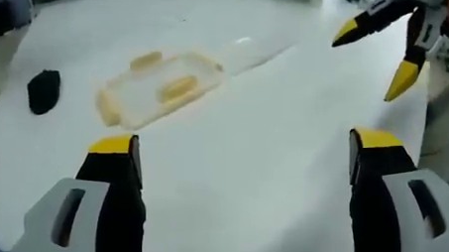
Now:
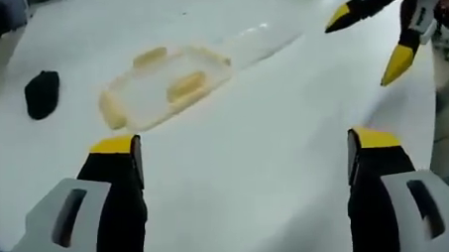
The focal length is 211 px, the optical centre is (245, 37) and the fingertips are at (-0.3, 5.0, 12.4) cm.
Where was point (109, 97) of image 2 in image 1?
[106, 96]
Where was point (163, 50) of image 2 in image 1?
[158, 54]
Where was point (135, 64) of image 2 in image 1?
[132, 67]
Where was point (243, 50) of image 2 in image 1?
[236, 56]
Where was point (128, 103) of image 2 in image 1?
[124, 102]
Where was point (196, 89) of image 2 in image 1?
[187, 92]
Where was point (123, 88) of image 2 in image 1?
[119, 88]
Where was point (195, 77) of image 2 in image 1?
[187, 81]
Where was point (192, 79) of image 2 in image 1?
[184, 83]
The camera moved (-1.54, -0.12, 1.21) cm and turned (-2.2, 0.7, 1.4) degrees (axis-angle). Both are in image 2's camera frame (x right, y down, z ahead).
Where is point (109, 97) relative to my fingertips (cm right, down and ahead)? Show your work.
In image 1: (106, 96)
Lens distortion: too large to triangulate
Depth ≈ 23.5 cm
Right of the camera ≈ -18.5 cm
Down from the camera ≈ 8.3 cm
From the fingertips = (right, down, depth) - fingertips = (-18.5, 8.3, 23.5) - (-0.3, 5.0, 12.4) = (-18.2, 3.3, 11.1) cm
If I closed now, would that point be between the fingertips? no
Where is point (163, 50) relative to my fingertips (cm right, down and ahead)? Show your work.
In image 1: (158, 54)
Lens distortion: small
With the camera's turn undone = (158, 54) rotated by (2.2, -0.7, -1.4) degrees = (156, 48)
Parallax in x = 156 - 163 = -7 px, too small to triangulate
Depth ≈ 31.0 cm
Right of the camera ≈ -12.8 cm
Down from the camera ≈ 2.0 cm
From the fingertips = (right, down, depth) - fingertips = (-12.8, 2.0, 31.0) - (-0.3, 5.0, 12.4) = (-12.5, -3.0, 18.6) cm
If I closed now, would that point be between the fingertips? no
